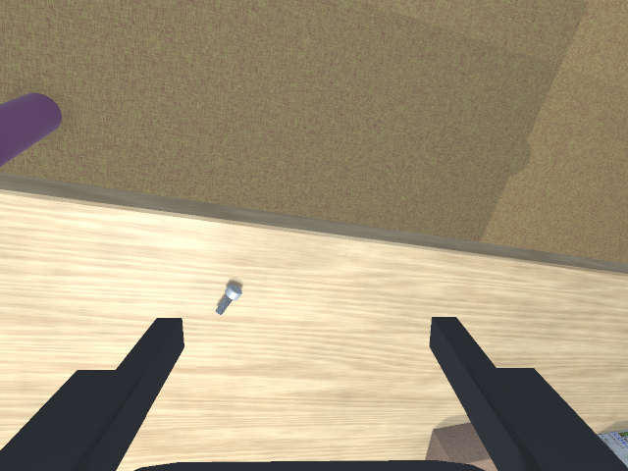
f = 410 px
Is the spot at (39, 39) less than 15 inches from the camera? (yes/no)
No

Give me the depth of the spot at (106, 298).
11.1 inches

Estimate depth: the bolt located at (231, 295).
11.5 inches

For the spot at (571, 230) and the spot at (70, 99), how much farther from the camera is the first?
21.2 inches

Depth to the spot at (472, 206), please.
52.5 inches

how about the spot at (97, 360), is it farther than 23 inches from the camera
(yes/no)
No

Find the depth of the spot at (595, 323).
16.4 inches

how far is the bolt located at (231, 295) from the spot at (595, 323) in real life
14.6 inches

